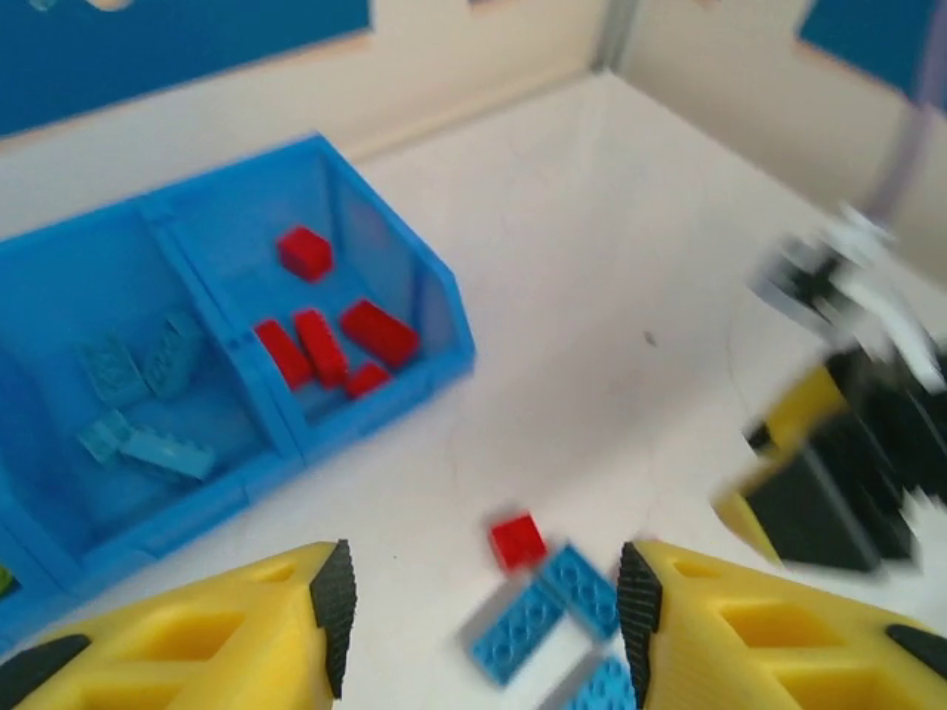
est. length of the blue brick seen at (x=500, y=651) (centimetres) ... 6.5
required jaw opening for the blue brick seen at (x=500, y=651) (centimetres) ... 2.8
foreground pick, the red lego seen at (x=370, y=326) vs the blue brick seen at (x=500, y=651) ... blue brick
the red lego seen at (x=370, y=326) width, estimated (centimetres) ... 3.5
